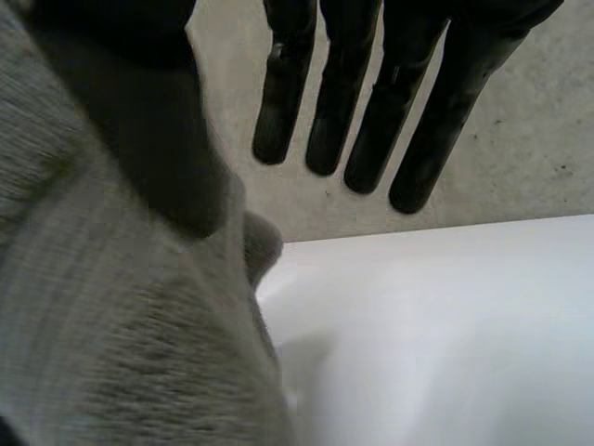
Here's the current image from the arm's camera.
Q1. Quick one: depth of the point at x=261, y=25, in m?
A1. Maybe 0.782 meters.

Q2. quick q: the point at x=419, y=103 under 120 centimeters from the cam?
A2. Yes

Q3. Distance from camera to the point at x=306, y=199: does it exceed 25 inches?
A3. Yes

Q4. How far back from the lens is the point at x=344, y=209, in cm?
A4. It's roughly 79.2 centimeters from the lens.

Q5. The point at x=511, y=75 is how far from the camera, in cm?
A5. Somewhere near 56.0 centimeters.

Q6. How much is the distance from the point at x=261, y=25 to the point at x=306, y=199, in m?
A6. The distance is about 0.388 meters.

